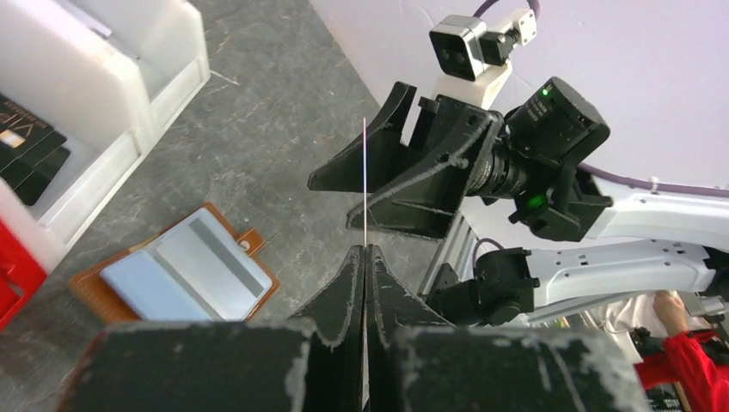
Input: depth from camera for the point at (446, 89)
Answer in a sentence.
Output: Seen from the camera, the point at (446, 89) lies at a depth of 31cm.
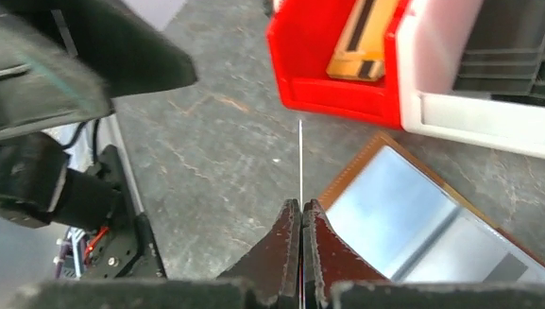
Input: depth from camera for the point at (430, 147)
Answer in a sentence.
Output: Seen from the camera, the point at (430, 147) lies at a depth of 29cm.
